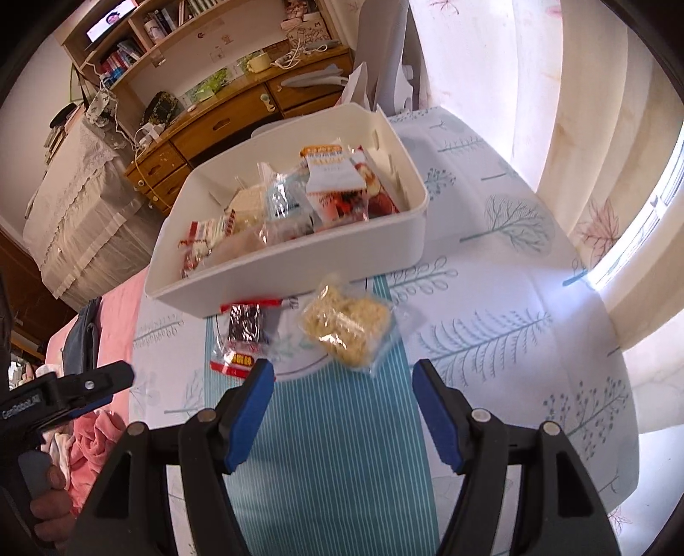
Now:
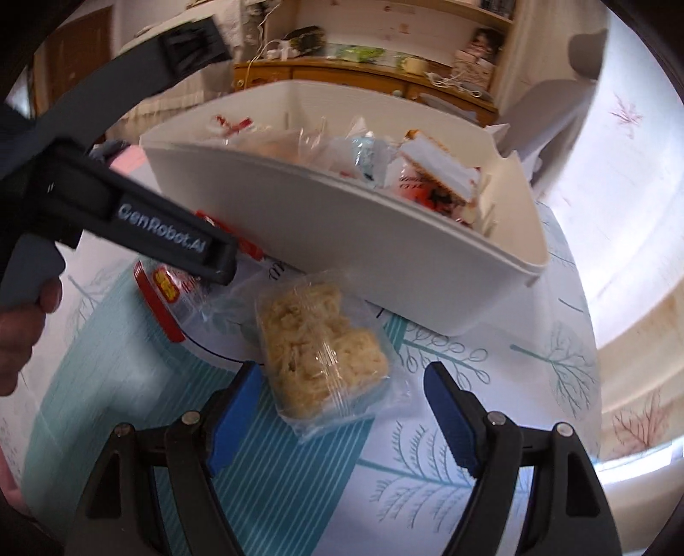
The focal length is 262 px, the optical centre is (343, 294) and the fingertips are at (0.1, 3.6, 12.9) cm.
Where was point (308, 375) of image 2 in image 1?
[350, 341]
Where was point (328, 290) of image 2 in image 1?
[329, 292]
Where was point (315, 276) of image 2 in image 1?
[317, 290]
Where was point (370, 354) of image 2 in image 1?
[373, 309]
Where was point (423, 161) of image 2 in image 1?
[324, 187]
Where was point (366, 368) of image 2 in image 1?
[375, 317]
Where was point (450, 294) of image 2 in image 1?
[389, 249]
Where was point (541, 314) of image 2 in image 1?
[471, 201]
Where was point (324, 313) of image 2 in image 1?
[336, 306]
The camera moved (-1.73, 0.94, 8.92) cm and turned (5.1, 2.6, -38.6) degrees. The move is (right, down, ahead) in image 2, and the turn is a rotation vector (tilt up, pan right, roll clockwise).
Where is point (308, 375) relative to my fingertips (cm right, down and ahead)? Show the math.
Same point in image 1: (350, 341)
Lens distortion: too large to triangulate
Depth by eye ≈ 11.7 cm
Right of the camera = (x − centre x) × depth ÷ focal length = (308 − 343) × 11.7 ÷ 262 = -1.6 cm
Down from the camera = (y − centre y) × depth ÷ focal length = (375 − 294) × 11.7 ÷ 262 = 3.6 cm
From the fingertips = (right, down, depth) − fingertips = (-1.6, 3.6, 11.7) − (0.1, 3.6, 12.9) = (-1.7, 0.0, -1.2) cm
Between the fingers? yes
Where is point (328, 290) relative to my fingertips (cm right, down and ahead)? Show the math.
Same point in image 1: (329, 292)
Lens distortion: small
Without the rotation = (329, 292) rotated by (-5.1, -2.6, 38.6) degrees = (315, 301)
Parallax in x = 315 − 328 = -13 px
Pixels from centre = 315 − 343 = -28 px
Depth = (focal length × move right − pixels from centre × move ahead) ÷ parallax = (262 × (-1.73) − (-28) × 8.92) ÷ (-13) = (-453.26 − (-249.76)) ÷ (-13) = -203.5 ÷ (-13) = 15.7 cm
Right of the camera = (x − centre x) × depth ÷ focal length = (328 − 343) × 15.7 ÷ 262 = -0.9 cm
Down from the camera = (y − centre y) × depth ÷ focal length = (290 − 294) × 15.7 ÷ 262 = -0.2 cm
From the fingertips = (right, down, depth) − fingertips = (-0.9, -0.2, 15.7) − (0.1, 3.6, 12.9) = (-1.0, -3.8, 2.8) cm
Between the fingers? no
